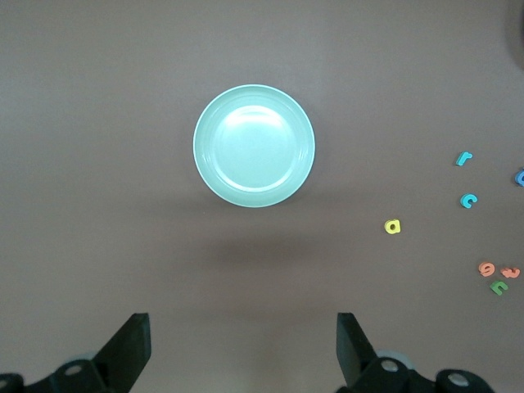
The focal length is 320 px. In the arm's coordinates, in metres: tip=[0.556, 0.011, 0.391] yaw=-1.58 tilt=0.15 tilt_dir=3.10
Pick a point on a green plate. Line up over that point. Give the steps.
Green plate: at (254, 141)
Going straight down, the gripper lands at: (259, 183)
Error right in the picture ≈ -0.007 m
Error up in the picture ≈ 0.072 m
Picture right, in the arm's axes = (cos(yaw), sin(yaw)) = (cos(-1.58), sin(-1.58)) = (-0.009, -1.000)
Picture up, in the arm's axes = (-sin(yaw), cos(yaw)) = (1.000, -0.009)
Move = error right × picture right + error up × picture up = -0.007 × (-0.009, -1.000) + 0.072 × (1.000, -0.009) = (0.072, 0.006) m
Target = tip + move = (0.556, 0.011) + (0.072, 0.006) = (0.628, 0.017) m
Distance to move = √(0.072² + 0.006²) = 0.072 m
Already lined up (within 0.02 m)? 0.072 ≥ 0.02, so no
